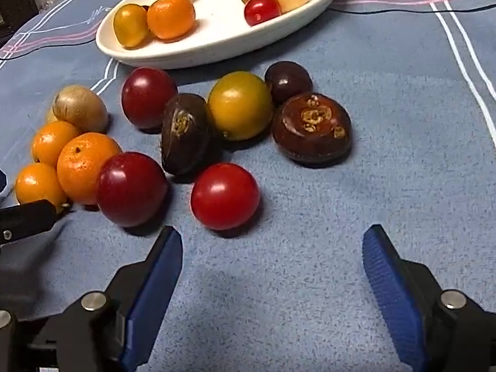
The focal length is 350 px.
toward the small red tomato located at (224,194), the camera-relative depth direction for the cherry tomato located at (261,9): closer
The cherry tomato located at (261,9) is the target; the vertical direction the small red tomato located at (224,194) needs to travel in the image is up.
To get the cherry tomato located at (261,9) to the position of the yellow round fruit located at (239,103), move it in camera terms 0.8 centimeters left, 8.6 centimeters down and 8.1 centimeters back.
